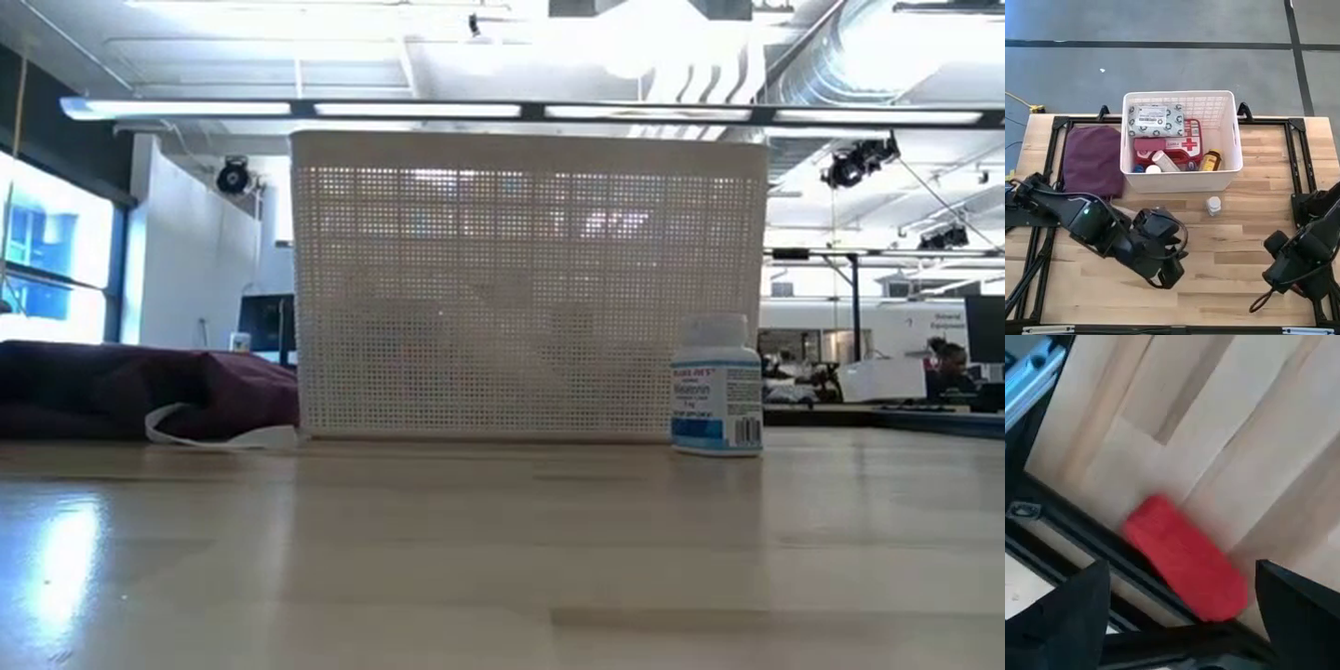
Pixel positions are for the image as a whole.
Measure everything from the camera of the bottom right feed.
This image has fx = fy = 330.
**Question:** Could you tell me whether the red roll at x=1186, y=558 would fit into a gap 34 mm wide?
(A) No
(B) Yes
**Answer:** A

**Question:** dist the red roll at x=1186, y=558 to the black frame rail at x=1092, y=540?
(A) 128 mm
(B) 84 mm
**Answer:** B

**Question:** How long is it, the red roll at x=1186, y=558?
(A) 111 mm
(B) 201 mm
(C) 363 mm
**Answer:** A

